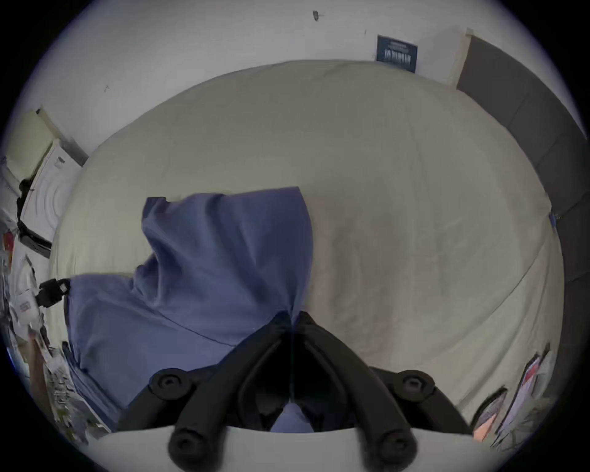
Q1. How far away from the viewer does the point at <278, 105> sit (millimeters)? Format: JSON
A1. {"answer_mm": 241}

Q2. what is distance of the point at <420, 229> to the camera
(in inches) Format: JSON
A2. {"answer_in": 5.4}

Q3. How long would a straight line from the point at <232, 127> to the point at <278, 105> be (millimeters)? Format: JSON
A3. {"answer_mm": 87}

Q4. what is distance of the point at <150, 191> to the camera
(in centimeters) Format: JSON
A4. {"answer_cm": 20.1}

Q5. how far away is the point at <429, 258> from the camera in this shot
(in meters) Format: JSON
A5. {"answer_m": 0.126}

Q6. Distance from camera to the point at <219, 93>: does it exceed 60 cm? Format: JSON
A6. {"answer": false}

